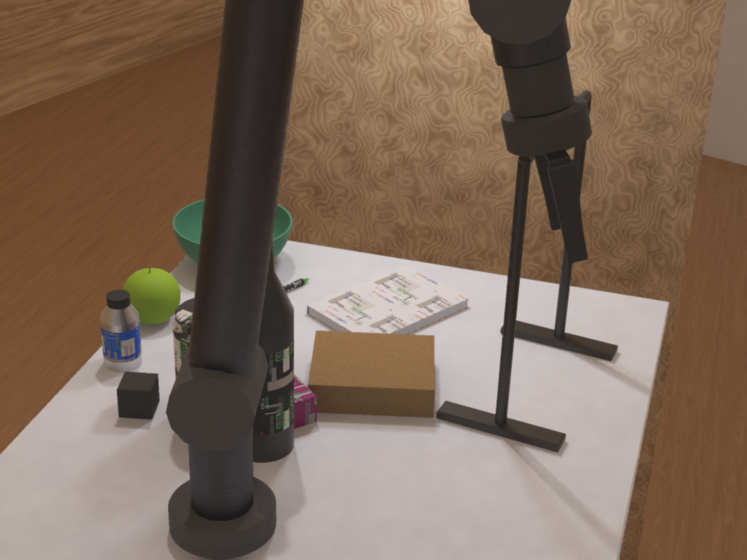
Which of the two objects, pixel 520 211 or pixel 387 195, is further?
pixel 387 195

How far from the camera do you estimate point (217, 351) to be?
1299mm

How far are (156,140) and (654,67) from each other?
2.624 metres

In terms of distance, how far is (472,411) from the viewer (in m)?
1.638

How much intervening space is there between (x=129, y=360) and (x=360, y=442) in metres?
0.338

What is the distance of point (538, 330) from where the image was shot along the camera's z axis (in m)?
1.820

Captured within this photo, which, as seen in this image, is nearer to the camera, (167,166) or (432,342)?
(432,342)

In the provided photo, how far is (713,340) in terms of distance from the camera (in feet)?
10.807

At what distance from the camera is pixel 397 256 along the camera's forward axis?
88.73 inches

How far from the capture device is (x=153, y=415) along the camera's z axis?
5.341 ft

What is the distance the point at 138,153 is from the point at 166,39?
98.8 cm

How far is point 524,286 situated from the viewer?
6.417 feet

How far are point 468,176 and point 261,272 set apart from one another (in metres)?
0.929

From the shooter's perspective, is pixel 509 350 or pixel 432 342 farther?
pixel 432 342

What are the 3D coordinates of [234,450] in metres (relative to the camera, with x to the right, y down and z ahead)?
(-0.144, 0.178, 1.362)

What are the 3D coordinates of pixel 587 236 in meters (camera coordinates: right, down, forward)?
(0.348, -0.072, 2.135)

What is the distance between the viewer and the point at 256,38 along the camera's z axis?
3.749ft
